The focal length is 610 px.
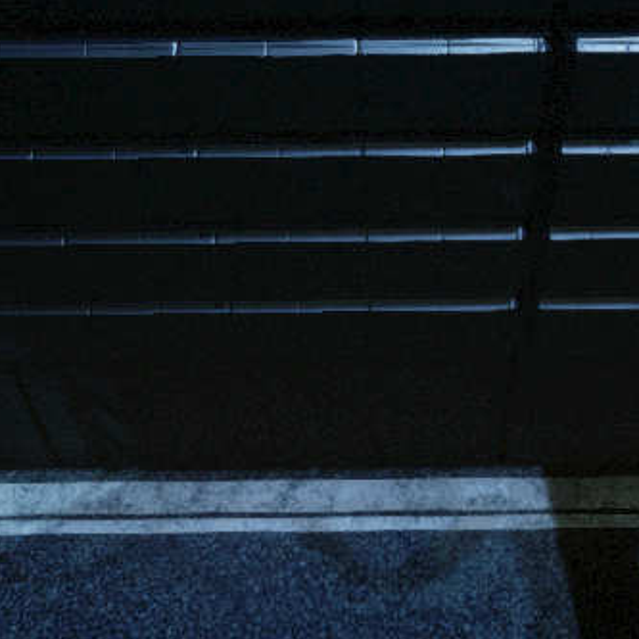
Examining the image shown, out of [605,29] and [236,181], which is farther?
[236,181]

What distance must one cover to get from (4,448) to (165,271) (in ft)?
13.8

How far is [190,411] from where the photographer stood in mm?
8366

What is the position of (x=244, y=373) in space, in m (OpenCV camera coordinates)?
(-0.86, 0.59, 7.81)

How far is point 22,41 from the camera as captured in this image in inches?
206

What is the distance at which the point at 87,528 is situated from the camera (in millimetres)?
8763

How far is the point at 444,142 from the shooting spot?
5.33 m

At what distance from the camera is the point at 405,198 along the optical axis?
5679mm

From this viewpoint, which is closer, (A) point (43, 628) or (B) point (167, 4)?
(B) point (167, 4)

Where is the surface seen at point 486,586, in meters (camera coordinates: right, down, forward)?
(1.97, 3.02, 7.57)

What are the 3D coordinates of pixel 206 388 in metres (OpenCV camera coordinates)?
(-1.34, 0.78, 8.05)

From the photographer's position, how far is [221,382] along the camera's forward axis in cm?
796

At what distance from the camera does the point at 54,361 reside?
26.1 feet

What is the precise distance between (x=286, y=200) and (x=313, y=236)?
0.50 meters

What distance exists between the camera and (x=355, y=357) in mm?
7472

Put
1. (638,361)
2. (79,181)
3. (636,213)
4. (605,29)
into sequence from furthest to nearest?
(638,361), (79,181), (636,213), (605,29)

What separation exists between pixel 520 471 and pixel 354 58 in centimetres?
614

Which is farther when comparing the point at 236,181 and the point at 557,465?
the point at 557,465

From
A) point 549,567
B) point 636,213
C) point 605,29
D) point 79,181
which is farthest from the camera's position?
point 549,567

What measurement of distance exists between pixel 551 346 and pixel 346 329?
2308 mm

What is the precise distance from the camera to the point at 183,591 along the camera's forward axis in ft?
26.3

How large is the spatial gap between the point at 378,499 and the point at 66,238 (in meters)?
5.01

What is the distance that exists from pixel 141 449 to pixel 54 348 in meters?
2.13
